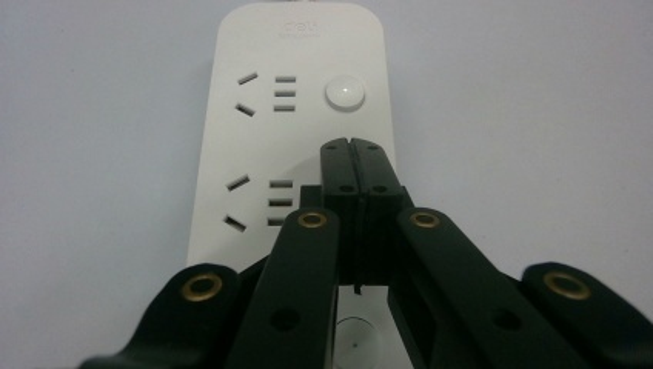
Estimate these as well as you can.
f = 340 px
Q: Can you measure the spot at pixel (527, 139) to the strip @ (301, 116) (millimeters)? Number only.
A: 107
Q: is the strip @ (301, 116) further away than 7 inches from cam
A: no
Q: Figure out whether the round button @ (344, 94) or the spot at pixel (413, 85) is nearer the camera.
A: round button @ (344, 94)
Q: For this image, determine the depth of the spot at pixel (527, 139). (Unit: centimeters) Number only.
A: 15.4
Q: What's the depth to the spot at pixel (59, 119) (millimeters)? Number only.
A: 158
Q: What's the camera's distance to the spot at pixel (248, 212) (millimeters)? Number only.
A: 112
